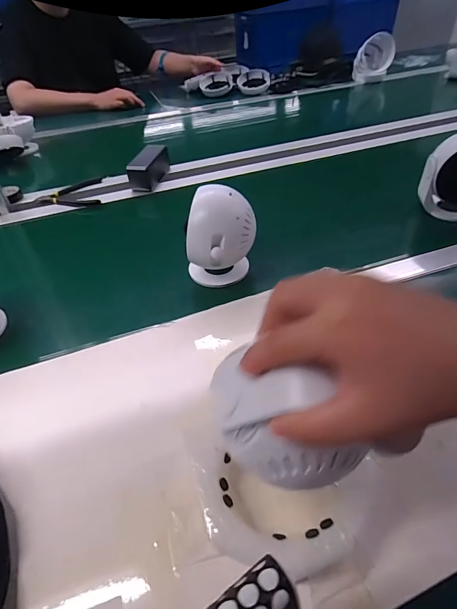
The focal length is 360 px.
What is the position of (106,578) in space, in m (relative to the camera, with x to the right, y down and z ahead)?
(-0.096, 0.215, 0.281)

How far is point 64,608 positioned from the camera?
0.871 ft

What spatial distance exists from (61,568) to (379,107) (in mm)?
1714

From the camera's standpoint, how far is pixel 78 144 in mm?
1678

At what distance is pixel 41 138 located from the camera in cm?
126.1

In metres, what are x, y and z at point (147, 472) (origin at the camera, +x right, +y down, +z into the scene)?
(-0.076, 0.158, 0.338)

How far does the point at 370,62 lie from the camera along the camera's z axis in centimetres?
135.9

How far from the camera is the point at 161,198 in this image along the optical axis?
0.81 metres

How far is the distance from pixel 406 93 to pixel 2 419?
1.81m

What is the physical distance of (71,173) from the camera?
173.4cm

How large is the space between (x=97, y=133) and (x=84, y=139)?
0.07 metres

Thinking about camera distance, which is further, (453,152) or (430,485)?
(453,152)

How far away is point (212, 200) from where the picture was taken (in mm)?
465

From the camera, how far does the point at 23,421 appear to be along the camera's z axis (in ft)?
1.26

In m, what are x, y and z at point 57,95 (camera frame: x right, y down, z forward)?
(-0.571, -0.695, 1.196)

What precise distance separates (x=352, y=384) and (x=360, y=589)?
0.21 m

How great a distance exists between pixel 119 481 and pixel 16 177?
97.2cm

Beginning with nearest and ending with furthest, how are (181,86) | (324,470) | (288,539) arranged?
(324,470) → (288,539) → (181,86)

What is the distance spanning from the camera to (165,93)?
1563 millimetres

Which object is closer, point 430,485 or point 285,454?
point 285,454

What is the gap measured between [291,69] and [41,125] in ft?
3.24

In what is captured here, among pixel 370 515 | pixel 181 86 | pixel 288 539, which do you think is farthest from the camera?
pixel 181 86

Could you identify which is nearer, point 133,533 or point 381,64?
point 133,533
